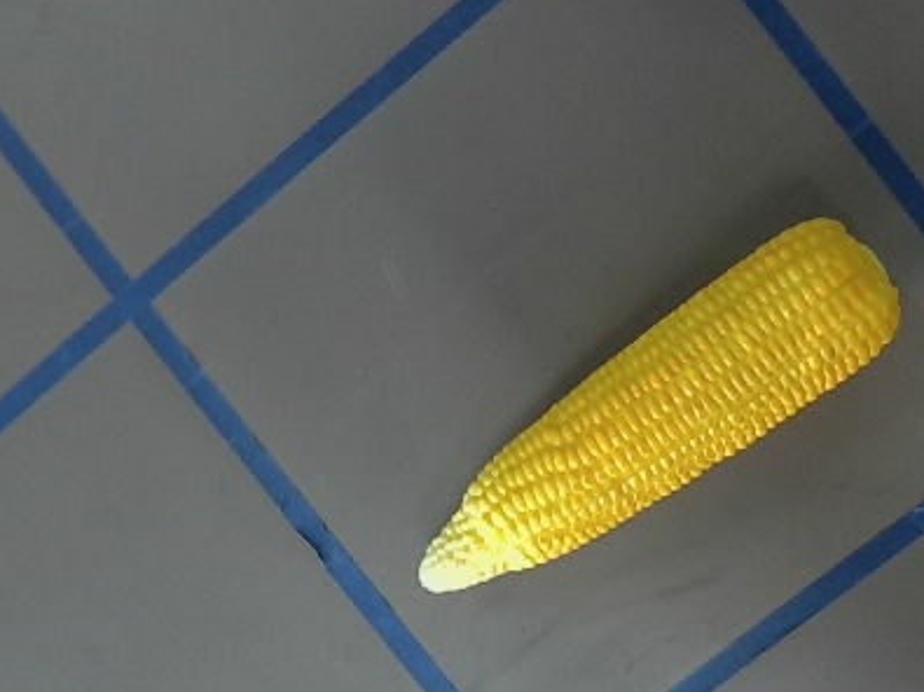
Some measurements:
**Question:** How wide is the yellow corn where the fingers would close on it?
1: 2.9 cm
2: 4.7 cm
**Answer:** 2

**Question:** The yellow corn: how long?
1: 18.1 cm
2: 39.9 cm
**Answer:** 1

